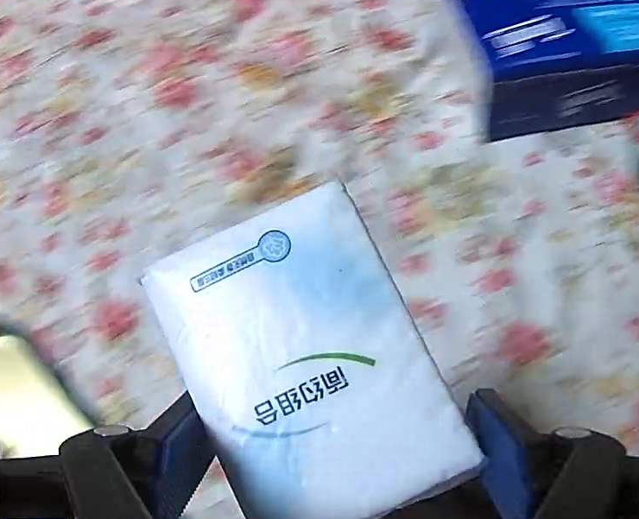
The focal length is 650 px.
the depth at pixel <354, 479>? Reply in plain English.
The z-distance from the camera to pixel <354, 479> is 119 mm.
the depth at pixel <281, 318>? Reply in plain English.
The z-distance from the camera to pixel <281, 318> is 131 mm.
the depth at pixel <17, 100>? Reply in plain English.
The z-distance from the camera to pixel <17, 100> is 409 mm.
